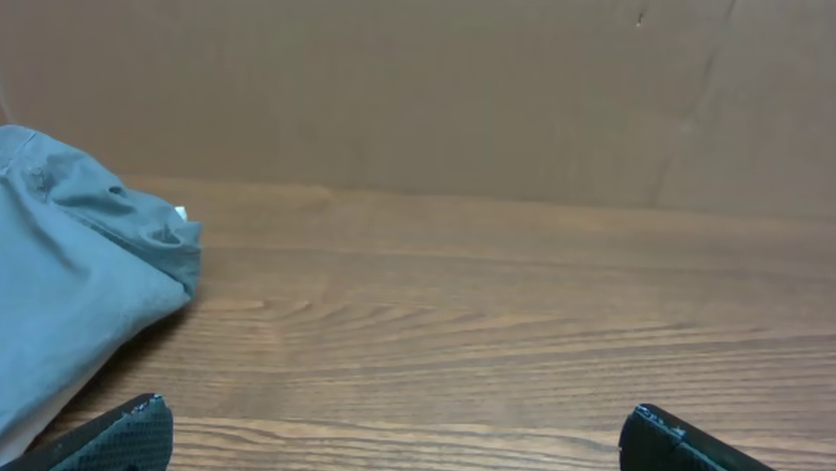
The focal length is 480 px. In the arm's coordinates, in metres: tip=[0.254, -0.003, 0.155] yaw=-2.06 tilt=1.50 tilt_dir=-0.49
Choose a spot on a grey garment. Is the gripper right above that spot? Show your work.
Grey garment: pixel (65, 253)
Spot straight below the gripper: below the image
Error right in the image ≈ -0.200 m
Error up in the image ≈ 0.186 m
Image right, in the arm's axes = (cos(yaw), sin(yaw)) = (cos(-2.06), sin(-2.06)) = (-0.470, -0.883)
Image up, in the arm's axes = (-sin(yaw), cos(yaw)) = (0.883, -0.470)
Move = error right × image right + error up × image up = -0.200 × (-0.470, -0.883) + 0.186 × (0.883, -0.470) = (0.258, 0.089) m
Goal = tip + move = (0.254, -0.003) + (0.258, 0.089) = (0.512, 0.086) m
Length of the move = √(0.258² + 0.089²) = 0.273 m
Lined up (within 0.02 m)? 0.273 ≥ 0.02, so no
